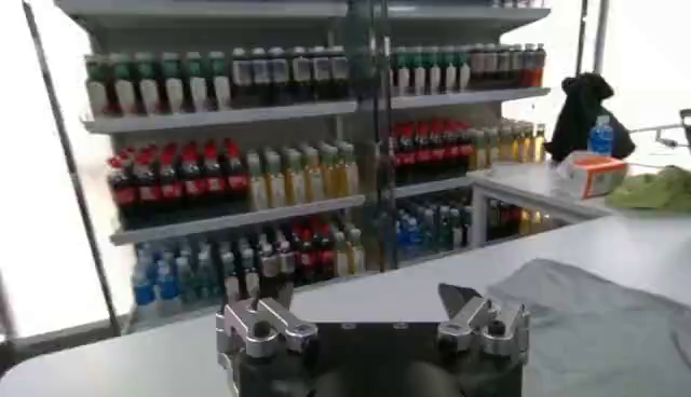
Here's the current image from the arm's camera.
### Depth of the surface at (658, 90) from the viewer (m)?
around 2.71 metres

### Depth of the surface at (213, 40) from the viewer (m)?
around 1.40 metres

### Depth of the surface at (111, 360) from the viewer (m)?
around 0.46 metres

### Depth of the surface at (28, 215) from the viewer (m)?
around 1.60 metres

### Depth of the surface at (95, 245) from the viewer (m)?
around 1.05 metres

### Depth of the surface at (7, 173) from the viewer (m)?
around 1.54 metres

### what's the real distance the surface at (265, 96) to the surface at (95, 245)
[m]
around 0.72 metres

